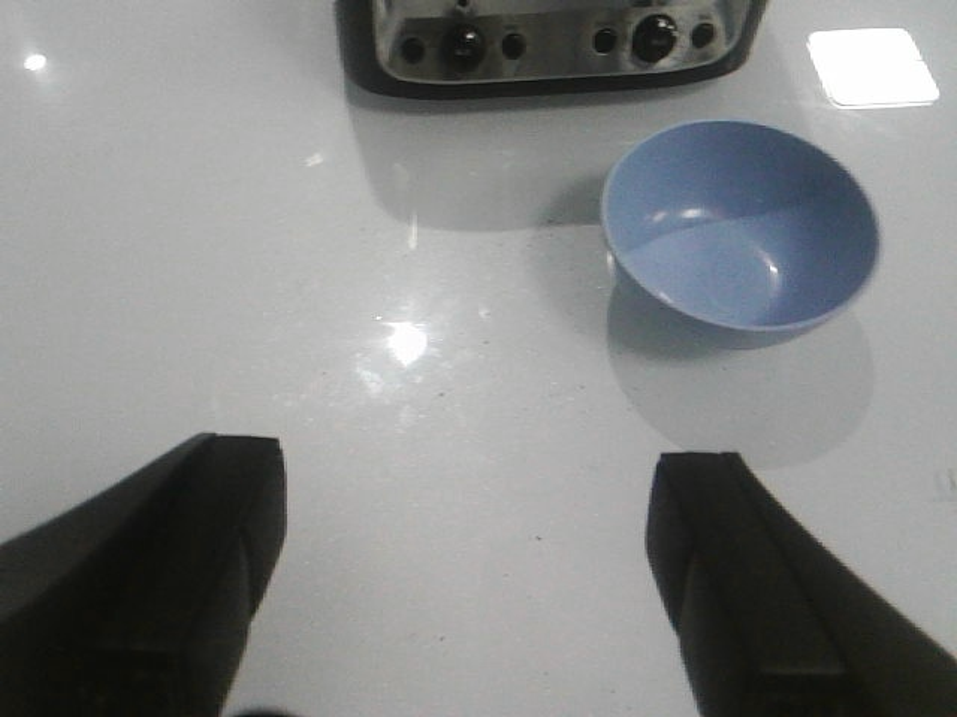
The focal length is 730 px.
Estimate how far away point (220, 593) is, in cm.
8.3
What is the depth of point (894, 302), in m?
0.402
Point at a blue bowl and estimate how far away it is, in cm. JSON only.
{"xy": [733, 220], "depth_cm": 42.1}
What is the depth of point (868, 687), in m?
0.068
